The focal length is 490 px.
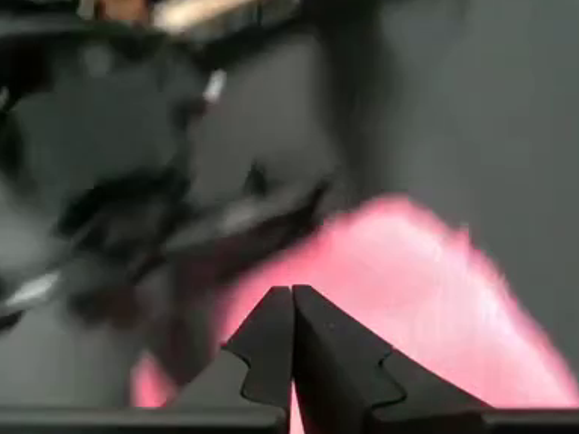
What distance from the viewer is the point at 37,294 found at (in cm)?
17.9

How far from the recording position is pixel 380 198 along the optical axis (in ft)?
0.823

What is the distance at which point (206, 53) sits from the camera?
41.3cm

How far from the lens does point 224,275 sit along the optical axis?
21.3cm

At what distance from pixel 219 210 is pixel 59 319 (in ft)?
0.417

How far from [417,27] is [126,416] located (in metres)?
0.350

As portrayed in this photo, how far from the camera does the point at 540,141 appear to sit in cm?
24.3

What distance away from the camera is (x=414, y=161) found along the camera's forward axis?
0.260 metres

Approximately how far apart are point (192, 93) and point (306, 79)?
184mm

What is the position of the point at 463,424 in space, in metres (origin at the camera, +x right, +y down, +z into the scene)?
(0.014, 0.016, 0.040)

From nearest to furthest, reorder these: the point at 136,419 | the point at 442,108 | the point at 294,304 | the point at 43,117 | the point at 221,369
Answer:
1. the point at 136,419
2. the point at 221,369
3. the point at 294,304
4. the point at 43,117
5. the point at 442,108

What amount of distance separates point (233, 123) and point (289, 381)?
0.953 ft

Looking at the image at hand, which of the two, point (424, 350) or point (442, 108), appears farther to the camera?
point (442, 108)

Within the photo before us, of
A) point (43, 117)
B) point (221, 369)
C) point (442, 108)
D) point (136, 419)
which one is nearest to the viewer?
point (136, 419)

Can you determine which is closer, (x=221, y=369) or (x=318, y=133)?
(x=221, y=369)

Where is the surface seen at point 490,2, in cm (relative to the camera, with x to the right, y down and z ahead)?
(13.0, -14.0, 33.3)

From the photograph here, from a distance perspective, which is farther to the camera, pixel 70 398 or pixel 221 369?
pixel 70 398

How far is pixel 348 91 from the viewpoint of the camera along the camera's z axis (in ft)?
1.044

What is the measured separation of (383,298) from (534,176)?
9.0 cm

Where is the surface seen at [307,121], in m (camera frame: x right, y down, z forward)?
(0.010, -0.060, 0.312)

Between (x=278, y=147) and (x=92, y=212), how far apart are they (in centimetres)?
14.8

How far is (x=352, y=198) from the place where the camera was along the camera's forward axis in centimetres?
25.7

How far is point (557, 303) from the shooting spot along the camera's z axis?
0.189 meters
